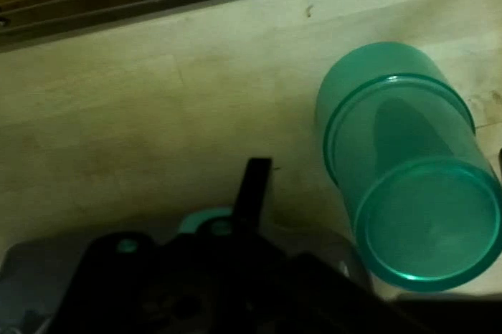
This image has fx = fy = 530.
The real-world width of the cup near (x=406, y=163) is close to 2.6 in.
